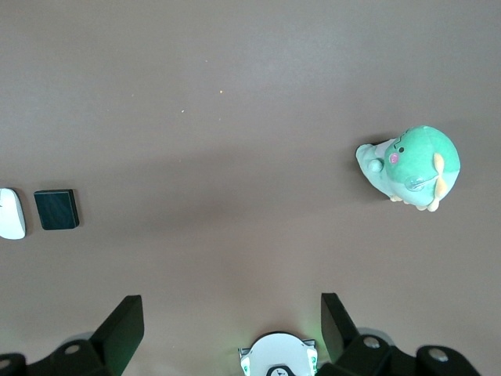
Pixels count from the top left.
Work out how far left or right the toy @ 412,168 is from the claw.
The side-to-side move that centers the gripper on the toy @ 412,168 is 0.251 m to the right.
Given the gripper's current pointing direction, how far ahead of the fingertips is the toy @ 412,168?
Along the gripper's pointing direction, the toy @ 412,168 lies ahead of the fingertips by 0.288 m.
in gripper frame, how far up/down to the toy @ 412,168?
The up/down move of the end effector in its own frame that lines it up with the toy @ 412,168 is 0.058 m up.
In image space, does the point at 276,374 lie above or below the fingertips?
The point at 276,374 appears below the fingertips in the image.
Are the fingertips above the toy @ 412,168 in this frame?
No.
